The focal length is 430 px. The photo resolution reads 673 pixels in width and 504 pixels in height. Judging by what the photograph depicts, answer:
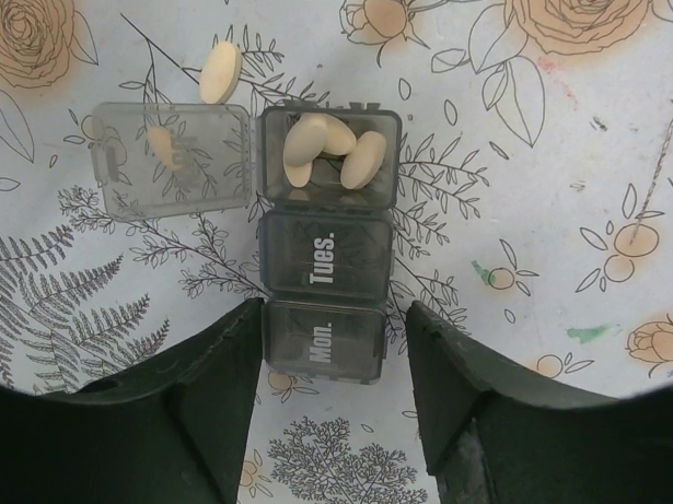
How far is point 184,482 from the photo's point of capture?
74 mm

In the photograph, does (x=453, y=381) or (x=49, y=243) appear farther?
(x=49, y=243)

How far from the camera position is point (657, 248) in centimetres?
13.2

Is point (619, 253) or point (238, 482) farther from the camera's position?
point (619, 253)

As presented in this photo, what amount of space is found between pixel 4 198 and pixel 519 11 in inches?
7.46

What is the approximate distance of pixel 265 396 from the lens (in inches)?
6.94

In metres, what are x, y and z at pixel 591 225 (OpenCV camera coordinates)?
(0.081, -0.008, 0.133)

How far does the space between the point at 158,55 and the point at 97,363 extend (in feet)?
0.428

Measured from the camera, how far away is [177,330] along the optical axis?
0.172 m

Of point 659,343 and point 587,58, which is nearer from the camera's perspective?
point 587,58

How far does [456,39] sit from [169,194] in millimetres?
91

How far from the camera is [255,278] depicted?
158 millimetres

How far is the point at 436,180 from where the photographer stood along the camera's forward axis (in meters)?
0.136

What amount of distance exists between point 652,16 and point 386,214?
8.8 cm

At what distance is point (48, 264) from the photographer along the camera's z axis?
171 millimetres

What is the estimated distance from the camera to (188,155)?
109 millimetres

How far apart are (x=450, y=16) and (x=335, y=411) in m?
0.146

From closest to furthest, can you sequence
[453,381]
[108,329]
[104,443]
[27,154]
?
[104,443], [453,381], [27,154], [108,329]

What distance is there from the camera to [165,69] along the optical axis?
13.7 centimetres

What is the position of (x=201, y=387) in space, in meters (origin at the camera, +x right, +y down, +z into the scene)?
(-0.026, 0.027, 0.083)

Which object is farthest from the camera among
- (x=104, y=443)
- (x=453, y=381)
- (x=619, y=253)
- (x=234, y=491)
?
(x=619, y=253)

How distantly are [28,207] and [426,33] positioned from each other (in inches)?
6.15

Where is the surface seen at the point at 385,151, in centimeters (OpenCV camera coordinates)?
(1.4, -2.9, 12.4)
